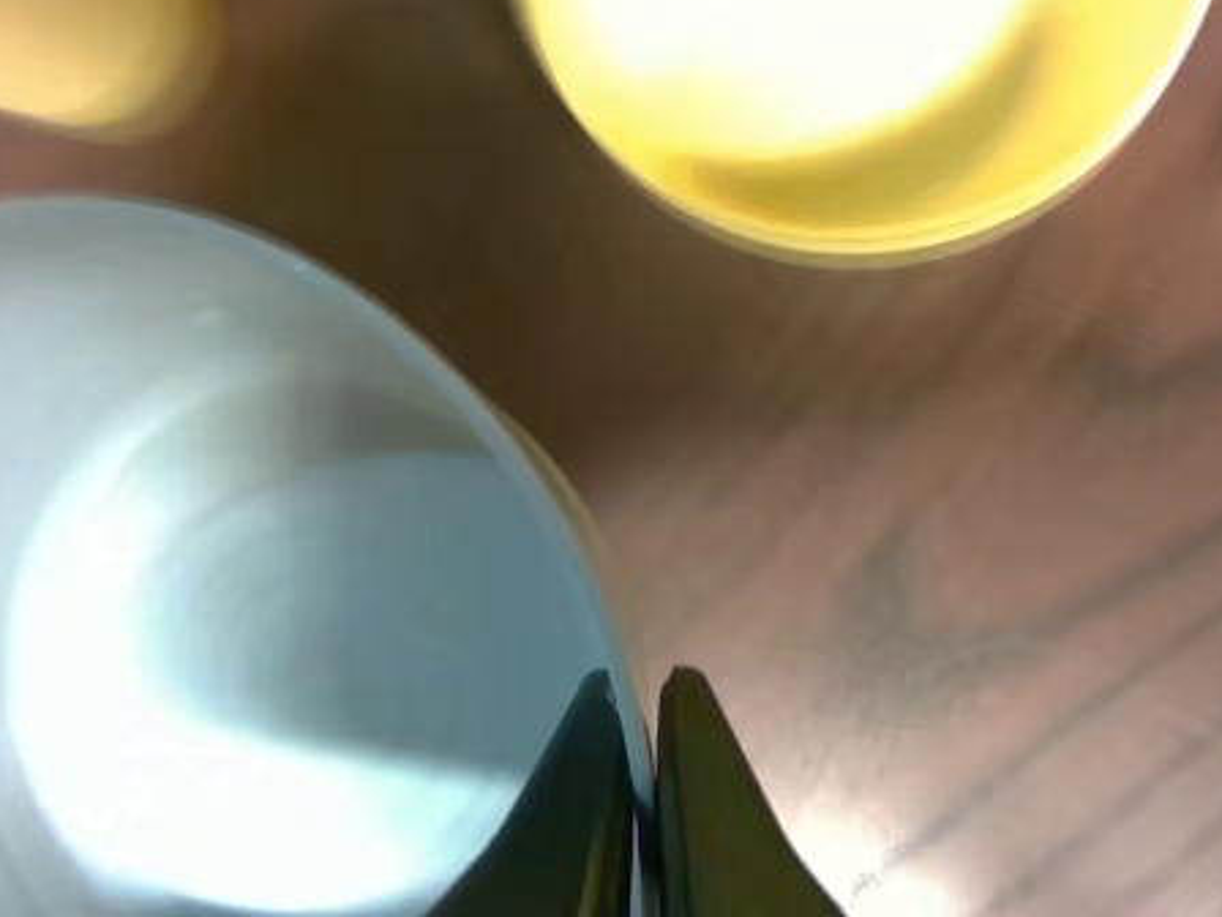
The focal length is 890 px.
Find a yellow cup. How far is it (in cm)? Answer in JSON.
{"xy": [1005, 69], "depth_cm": 19.5}
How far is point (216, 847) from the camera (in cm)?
13.2
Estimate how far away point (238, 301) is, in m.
0.124
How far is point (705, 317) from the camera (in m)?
0.206
